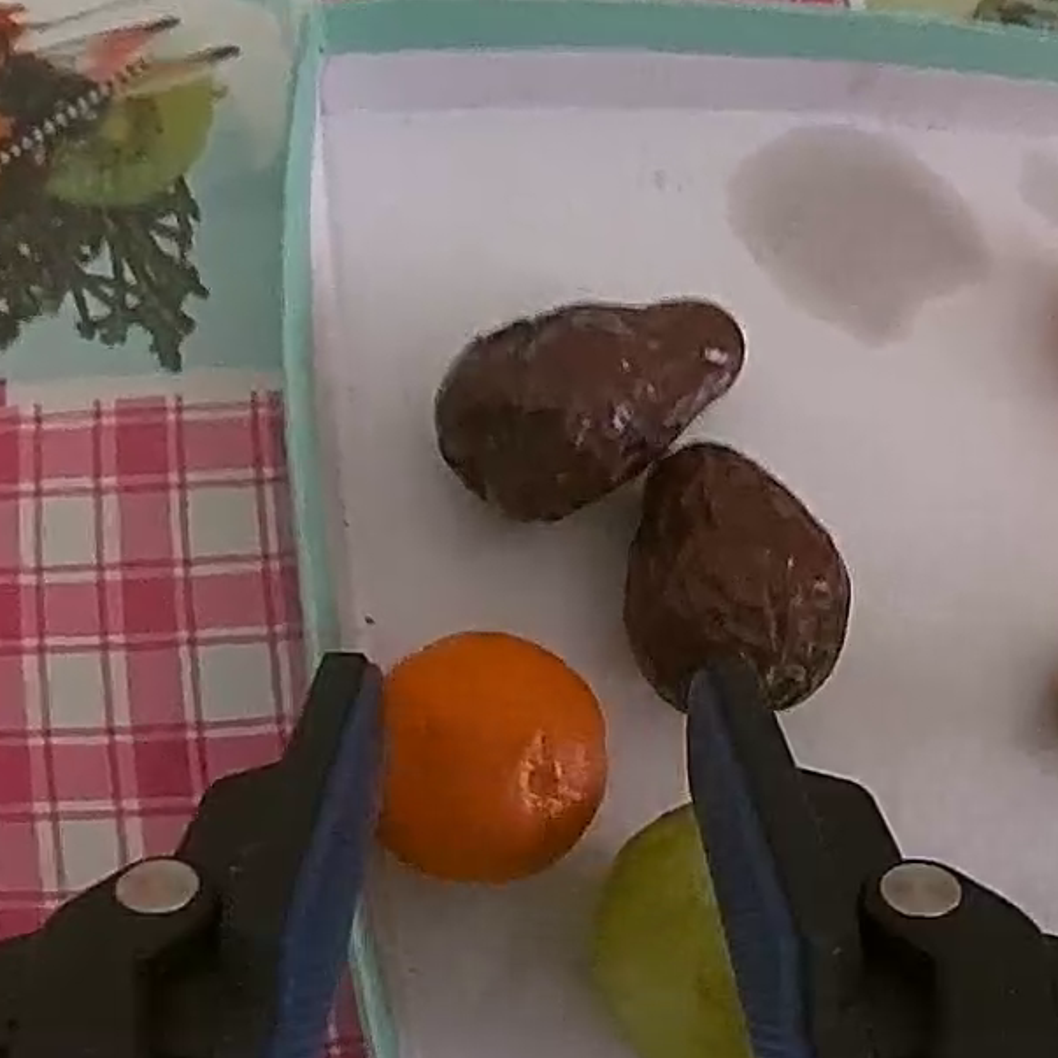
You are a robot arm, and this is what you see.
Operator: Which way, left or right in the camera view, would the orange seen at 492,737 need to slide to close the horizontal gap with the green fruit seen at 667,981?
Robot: Right.
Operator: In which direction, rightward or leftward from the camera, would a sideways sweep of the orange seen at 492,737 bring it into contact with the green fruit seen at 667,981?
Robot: Rightward.
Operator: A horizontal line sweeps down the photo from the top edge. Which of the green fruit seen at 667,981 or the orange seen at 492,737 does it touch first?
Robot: The orange.
